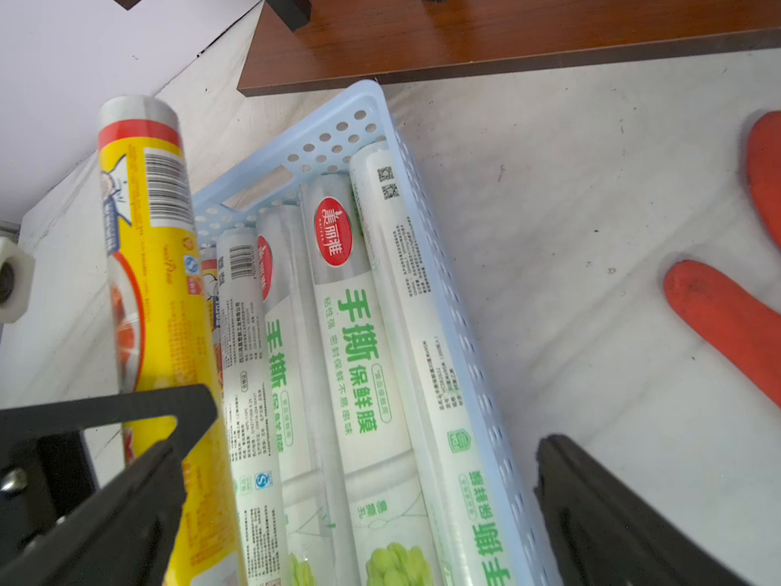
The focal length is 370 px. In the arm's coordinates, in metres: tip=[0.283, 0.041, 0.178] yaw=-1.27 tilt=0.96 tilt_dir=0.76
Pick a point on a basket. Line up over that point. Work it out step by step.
Basket: pixel (349, 123)
Spot straight below the gripper: (502, 424)
Offset right in the image ≈ -0.065 m
Offset up in the image ≈ 0.181 m
Image right, in the arm's axes = (cos(yaw), sin(yaw)) = (cos(-1.27), sin(-1.27)) = (0.296, -0.955)
Image up, in the arm's axes = (-sin(yaw), cos(yaw)) = (0.955, 0.296)
Move = offset right × image right + offset up × image up = -0.065 × (0.296, -0.955) + 0.181 × (0.955, 0.296) = (0.154, 0.116) m
Target = tip + move = (0.283, 0.041) + (0.154, 0.116) = (0.437, 0.157) m
Distance to move = √(0.154² + 0.116²) = 0.193 m
Lined up before moving (within 0.02 m)? 0.193 ≥ 0.02, so no
